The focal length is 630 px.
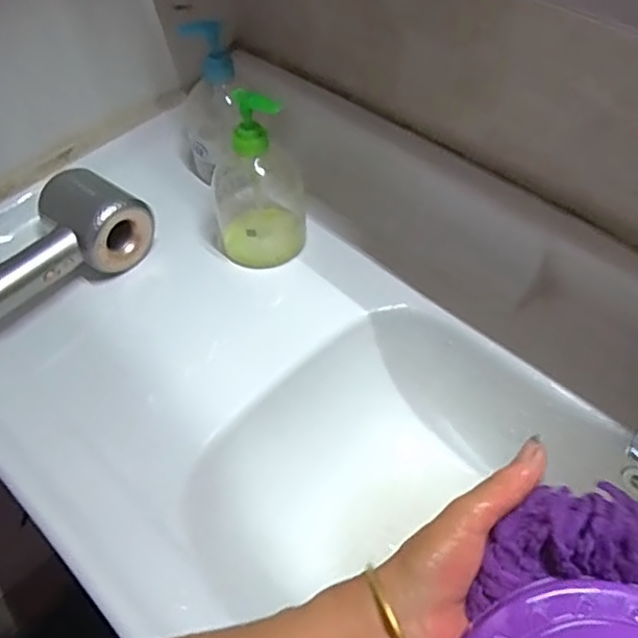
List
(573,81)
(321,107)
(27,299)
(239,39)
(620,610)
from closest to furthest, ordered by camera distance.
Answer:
(620,610), (573,81), (27,299), (321,107), (239,39)

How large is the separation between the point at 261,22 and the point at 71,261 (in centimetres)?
35.0

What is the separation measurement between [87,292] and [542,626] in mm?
489

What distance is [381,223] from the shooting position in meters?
0.623

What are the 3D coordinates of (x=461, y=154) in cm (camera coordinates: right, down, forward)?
(13.5, -15.6, 59.8)

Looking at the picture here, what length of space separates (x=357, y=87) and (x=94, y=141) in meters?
0.308

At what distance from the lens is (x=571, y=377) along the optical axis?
0.580 metres

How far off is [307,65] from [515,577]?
607 mm

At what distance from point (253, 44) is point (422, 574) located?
621 millimetres

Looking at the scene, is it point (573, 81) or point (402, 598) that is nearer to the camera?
point (402, 598)

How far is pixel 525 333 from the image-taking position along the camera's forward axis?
0.587 metres

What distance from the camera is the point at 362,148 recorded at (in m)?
0.627

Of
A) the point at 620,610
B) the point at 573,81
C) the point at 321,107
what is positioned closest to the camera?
the point at 620,610

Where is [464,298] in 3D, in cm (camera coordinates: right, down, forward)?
(14.0, -2.0, 60.7)

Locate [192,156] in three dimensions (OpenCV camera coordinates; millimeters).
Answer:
(-137, -176, 683)

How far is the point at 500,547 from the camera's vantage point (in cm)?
33.2

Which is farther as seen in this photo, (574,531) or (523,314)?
(523,314)

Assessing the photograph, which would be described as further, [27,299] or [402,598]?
[27,299]

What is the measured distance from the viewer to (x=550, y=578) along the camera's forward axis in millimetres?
324

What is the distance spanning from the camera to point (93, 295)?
62.2 centimetres

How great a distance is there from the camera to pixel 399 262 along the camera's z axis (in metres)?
0.627

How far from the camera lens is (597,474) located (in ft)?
1.694

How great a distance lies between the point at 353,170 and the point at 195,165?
0.176 meters
